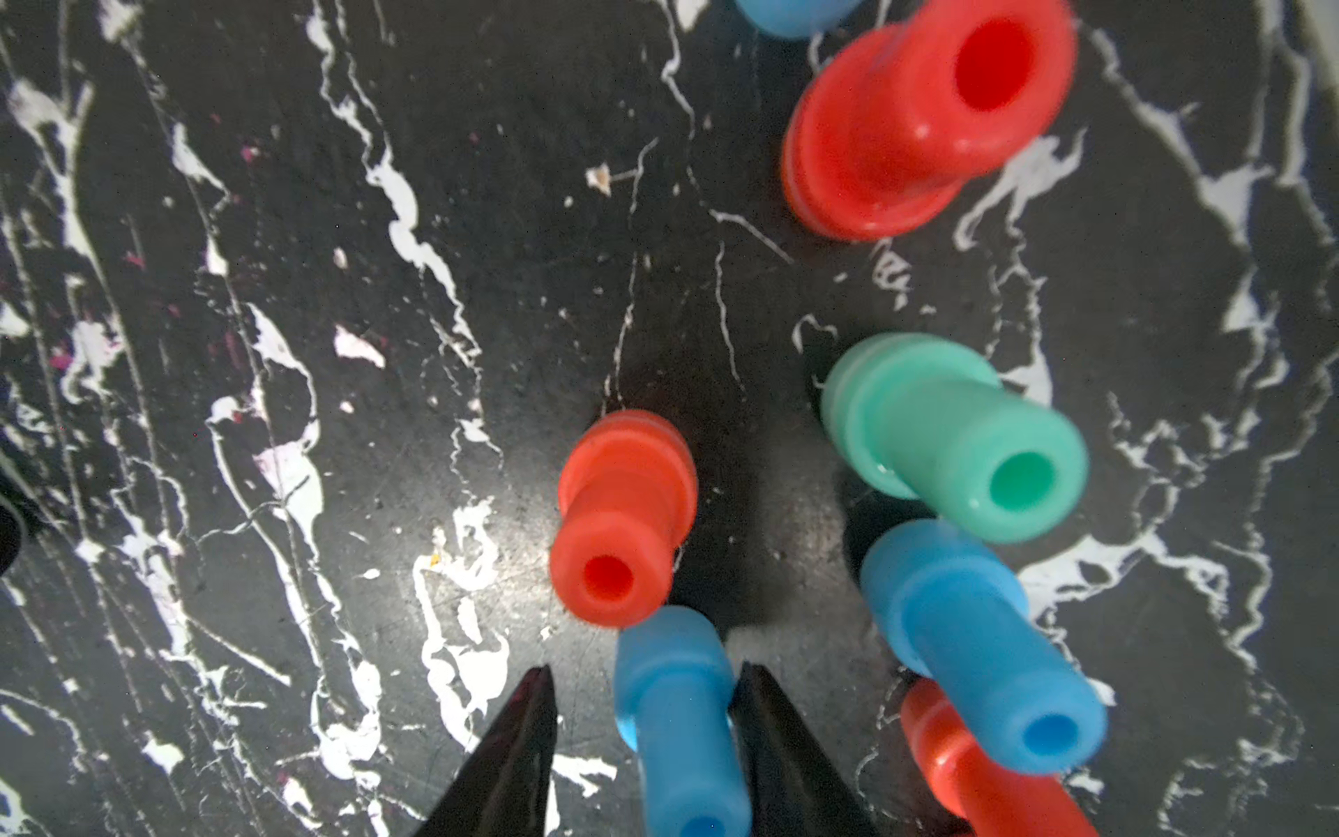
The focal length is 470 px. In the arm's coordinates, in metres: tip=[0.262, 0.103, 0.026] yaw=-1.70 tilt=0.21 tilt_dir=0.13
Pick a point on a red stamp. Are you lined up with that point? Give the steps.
Red stamp: at (622, 521)
Going straight down, the gripper lands at: (653, 691)
Error right in the picture: about -0.004 m
Error up in the picture: about 0.045 m
Picture right, in the arm's axes = (cos(yaw), sin(yaw)) = (cos(-1.70), sin(-1.70)) = (-0.129, -0.992)
Picture up, in the arm's axes = (-sin(yaw), cos(yaw)) = (0.992, -0.129)
Move = error right * picture right + error up * picture up = -0.004 * (-0.129, -0.992) + 0.045 * (0.992, -0.129) = (0.045, -0.002) m
Goal = tip + move = (0.262, 0.103) + (0.045, -0.002) = (0.307, 0.101) m
Length of the move = sqrt(0.045^2 + (-0.002)^2) = 0.045 m
Lined up (within 0.02 m)? 0.045 >= 0.02, so no
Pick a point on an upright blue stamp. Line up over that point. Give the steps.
Upright blue stamp: at (676, 724)
Going straight down, the gripper lands at: (653, 691)
Error right in the picture: about 0.004 m
Error up in the picture: about 0.007 m (measured parallel to the ground, though from here the point appears below the landing spot)
Picture right, in the arm's axes = (cos(yaw), sin(yaw)) = (cos(-1.70), sin(-1.70)) = (-0.129, -0.992)
Picture up, in the arm's axes = (-sin(yaw), cos(yaw)) = (0.992, -0.129)
Move = error right * picture right + error up * picture up = 0.004 * (-0.129, -0.992) + 0.007 * (0.992, -0.129) = (0.006, -0.005) m
Goal = tip + move = (0.262, 0.103) + (0.006, -0.005) = (0.268, 0.098) m
Length of the move = sqrt(0.006^2 + (-0.005)^2) = 0.008 m
Lined up to begin with (within 0.02 m)? 0.008 < 0.02, so yes
